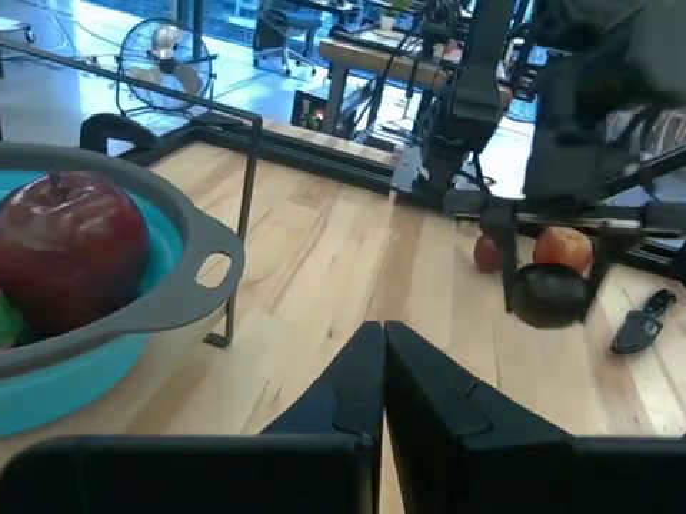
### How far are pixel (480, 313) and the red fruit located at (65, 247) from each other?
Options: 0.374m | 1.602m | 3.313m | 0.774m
0.374m

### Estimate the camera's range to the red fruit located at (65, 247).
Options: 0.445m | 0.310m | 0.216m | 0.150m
0.216m

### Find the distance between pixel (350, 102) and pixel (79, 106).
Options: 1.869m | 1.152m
1.869m

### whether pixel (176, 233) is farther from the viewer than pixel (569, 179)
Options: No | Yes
No

